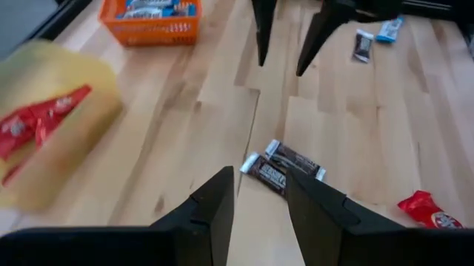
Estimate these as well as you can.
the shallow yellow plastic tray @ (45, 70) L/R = left
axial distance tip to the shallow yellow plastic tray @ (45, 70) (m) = 0.240
